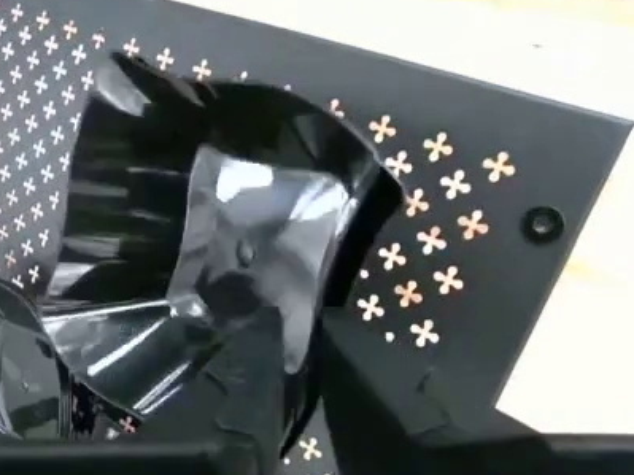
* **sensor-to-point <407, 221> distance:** 14.4cm
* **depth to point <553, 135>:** 13.2cm
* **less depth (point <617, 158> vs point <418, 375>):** point <418, 375>
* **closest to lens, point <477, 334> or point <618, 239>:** point <477, 334>
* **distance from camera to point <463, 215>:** 13.9cm
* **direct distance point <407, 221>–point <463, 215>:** 1.4cm
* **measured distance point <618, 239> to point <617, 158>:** 15.5cm
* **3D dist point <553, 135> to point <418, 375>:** 8.3cm
